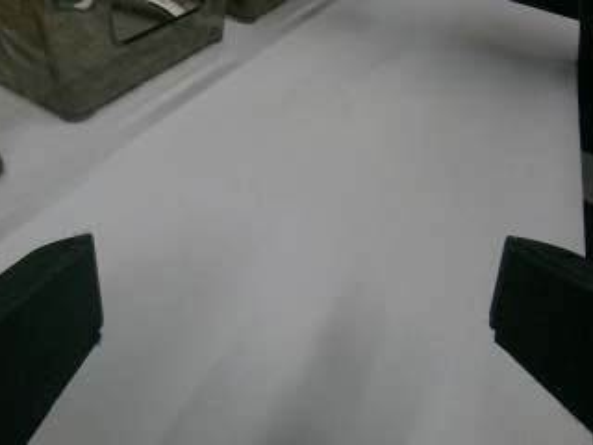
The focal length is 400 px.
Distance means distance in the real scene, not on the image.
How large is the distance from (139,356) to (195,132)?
5.20 inches

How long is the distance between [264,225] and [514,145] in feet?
0.63

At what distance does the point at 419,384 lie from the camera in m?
0.15

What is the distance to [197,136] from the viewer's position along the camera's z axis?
0.22 metres

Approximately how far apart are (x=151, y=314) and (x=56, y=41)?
0.13 metres

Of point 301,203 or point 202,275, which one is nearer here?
point 202,275

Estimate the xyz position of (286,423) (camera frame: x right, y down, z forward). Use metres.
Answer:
(-0.004, 0.068, 0.135)

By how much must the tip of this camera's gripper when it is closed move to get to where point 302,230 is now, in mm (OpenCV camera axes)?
(4, -4, 79)

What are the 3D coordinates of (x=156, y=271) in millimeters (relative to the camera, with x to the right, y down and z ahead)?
(-58, 20, 161)

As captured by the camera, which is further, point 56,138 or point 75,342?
point 56,138

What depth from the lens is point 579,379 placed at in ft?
0.23

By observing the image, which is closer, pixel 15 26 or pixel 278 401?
pixel 278 401

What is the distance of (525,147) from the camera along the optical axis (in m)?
0.28

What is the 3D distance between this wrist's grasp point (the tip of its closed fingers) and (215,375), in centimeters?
6.0

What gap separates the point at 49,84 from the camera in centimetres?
19.5

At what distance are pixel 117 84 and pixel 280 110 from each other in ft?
0.32

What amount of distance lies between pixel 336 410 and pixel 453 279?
0.288 feet

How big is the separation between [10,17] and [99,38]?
0.04 meters

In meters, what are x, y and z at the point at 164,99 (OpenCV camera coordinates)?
(-0.081, -0.075, 0.239)

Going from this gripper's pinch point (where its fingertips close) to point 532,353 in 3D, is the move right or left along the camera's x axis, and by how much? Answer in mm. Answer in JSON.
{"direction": "right", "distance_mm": 44}

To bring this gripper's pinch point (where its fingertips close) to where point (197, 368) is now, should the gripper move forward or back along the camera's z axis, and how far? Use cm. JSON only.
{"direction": "forward", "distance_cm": 2.6}

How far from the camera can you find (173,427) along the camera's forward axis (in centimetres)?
12.6

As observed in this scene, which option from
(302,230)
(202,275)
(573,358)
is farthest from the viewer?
(302,230)

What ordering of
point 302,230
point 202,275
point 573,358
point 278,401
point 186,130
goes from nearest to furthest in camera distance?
point 573,358
point 278,401
point 202,275
point 302,230
point 186,130

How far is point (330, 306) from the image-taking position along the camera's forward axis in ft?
0.56

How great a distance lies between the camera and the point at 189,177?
0.659 ft

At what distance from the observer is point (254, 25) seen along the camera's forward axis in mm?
330
